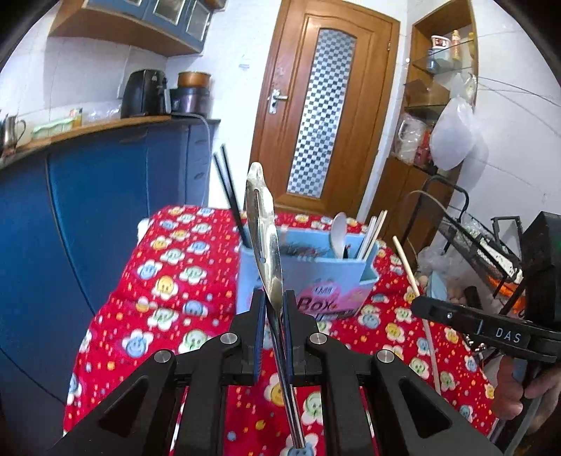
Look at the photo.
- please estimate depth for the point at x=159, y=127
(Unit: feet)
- 2.4 ft
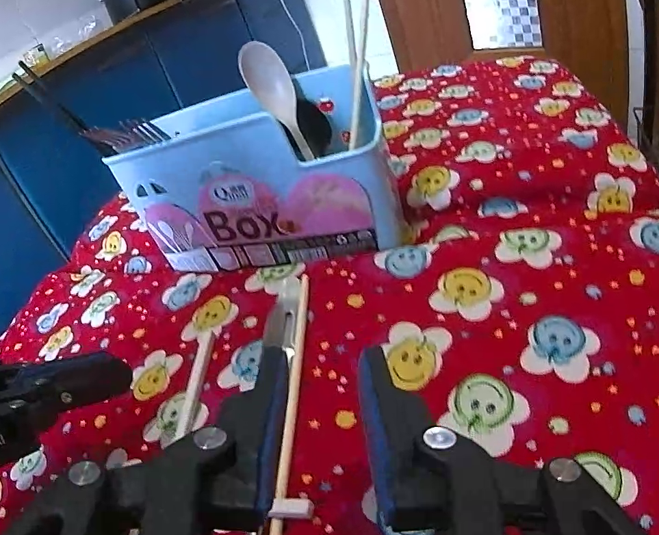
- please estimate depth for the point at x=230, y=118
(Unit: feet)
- 0.9 ft
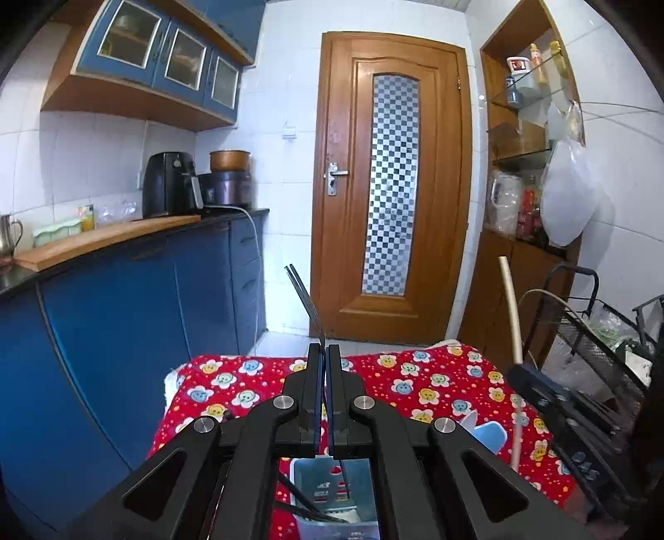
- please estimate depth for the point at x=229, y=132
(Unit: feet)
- 4.2 ft
